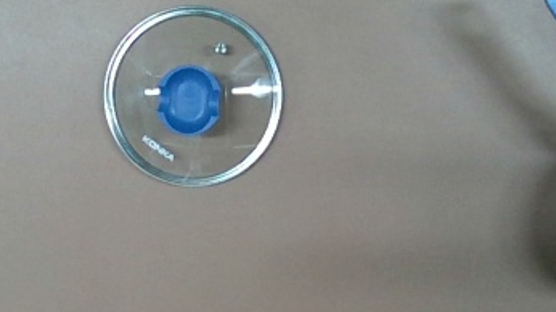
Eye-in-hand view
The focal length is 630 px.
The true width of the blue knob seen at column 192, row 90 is 0.053 meters.
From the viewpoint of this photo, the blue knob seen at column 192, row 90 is 0.547 meters away.
